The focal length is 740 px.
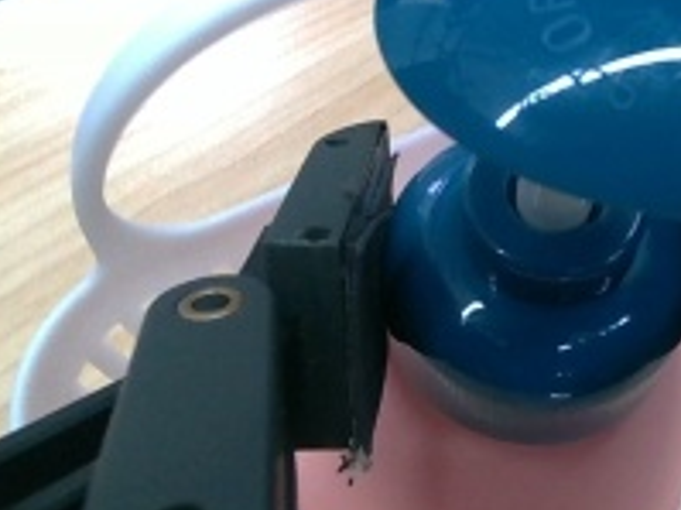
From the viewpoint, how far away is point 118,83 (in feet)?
0.35

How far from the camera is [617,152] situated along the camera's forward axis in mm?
53

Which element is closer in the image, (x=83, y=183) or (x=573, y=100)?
(x=573, y=100)

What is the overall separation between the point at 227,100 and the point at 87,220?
167 mm

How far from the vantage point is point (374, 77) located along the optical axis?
10.98 inches

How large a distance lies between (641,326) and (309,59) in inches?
9.00

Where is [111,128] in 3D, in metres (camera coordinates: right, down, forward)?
(-0.031, -0.018, 0.110)

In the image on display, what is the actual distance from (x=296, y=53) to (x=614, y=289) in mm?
231

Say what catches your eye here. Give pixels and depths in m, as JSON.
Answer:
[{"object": "pink pump bottle", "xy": [525, 504], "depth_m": 0.093}, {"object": "looped handle", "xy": [124, 107], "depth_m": 0.108}]

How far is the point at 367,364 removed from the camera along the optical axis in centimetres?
8.8

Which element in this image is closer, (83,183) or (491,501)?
(491,501)

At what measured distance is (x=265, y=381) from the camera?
6.6 centimetres

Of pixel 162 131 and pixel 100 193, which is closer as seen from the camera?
pixel 100 193

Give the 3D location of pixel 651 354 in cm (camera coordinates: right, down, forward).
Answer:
(3.5, 1.1, 8.0)

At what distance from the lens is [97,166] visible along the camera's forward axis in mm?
114

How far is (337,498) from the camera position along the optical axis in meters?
0.11

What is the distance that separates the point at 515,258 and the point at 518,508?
3.7cm

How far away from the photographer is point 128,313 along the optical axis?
140 mm
